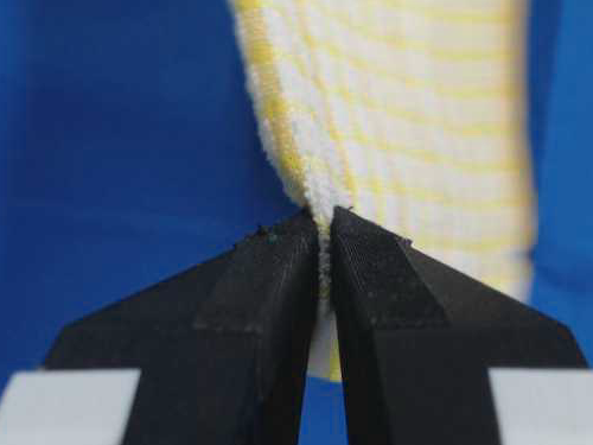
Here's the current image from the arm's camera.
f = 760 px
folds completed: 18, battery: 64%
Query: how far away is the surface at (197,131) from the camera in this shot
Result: 26.7 cm.
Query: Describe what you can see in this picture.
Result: Two dark gripper fingers reach in from the bottom of the view and meet around the edge of a pale, striped piece of fabric. The fabric runs up towards the top of the picture, and everything behind it is a blurry blue.
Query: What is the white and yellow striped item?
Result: It is a piece of fabric that looks like a towel.
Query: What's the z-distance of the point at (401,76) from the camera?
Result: 25.6 cm.
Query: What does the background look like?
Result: It is a plain, out-of-focus blue surface.
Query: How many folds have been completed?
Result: 18 folds
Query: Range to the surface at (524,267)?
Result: 26.8 cm.
